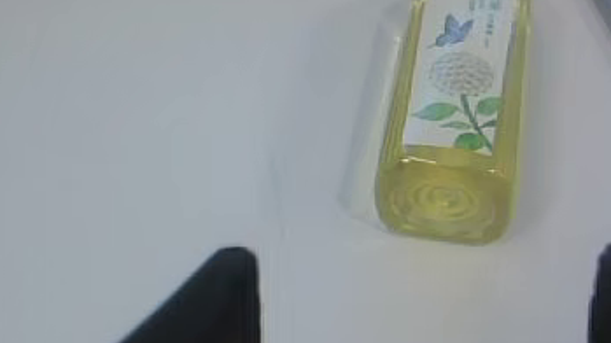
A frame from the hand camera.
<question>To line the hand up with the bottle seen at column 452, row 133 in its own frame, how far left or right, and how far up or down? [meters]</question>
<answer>right by 0.014 m and down by 0.077 m</answer>
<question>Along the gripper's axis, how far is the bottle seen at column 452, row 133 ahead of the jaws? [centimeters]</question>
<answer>approximately 22.3 cm</answer>
